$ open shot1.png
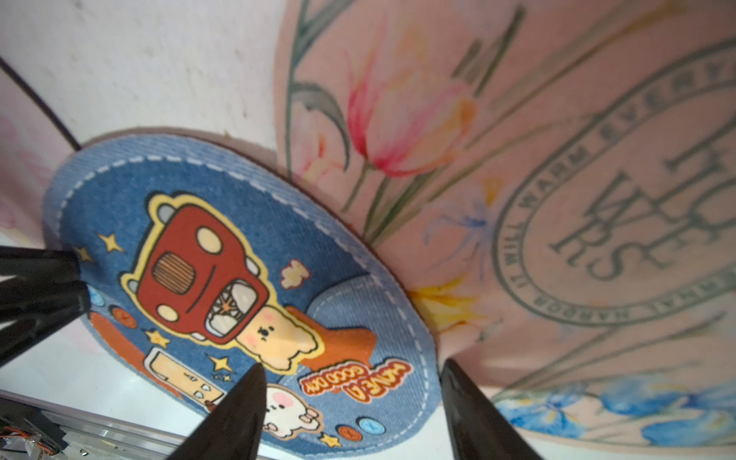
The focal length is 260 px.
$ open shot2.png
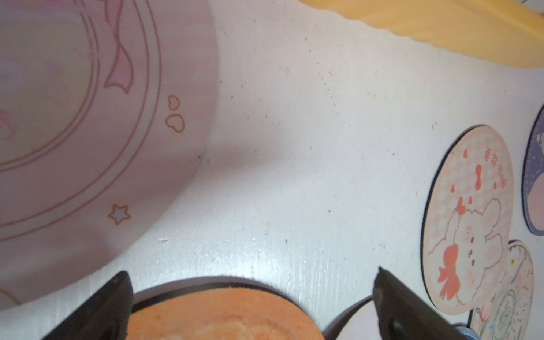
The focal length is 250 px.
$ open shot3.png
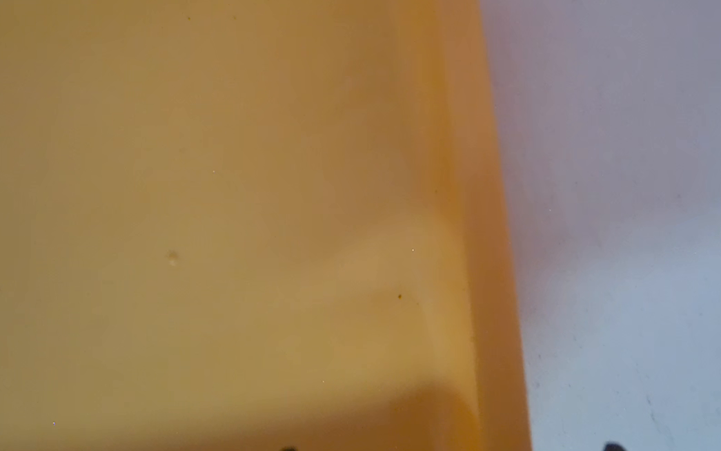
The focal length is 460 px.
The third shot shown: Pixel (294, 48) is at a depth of one hundred sixty millimetres.
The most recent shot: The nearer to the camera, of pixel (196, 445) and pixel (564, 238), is pixel (564, 238).
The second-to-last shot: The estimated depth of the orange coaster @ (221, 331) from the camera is one hundred thirty-two millimetres.
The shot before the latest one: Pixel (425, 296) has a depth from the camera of two hundred forty-nine millimetres.
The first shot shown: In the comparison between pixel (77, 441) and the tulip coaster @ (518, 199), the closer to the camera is the tulip coaster @ (518, 199).
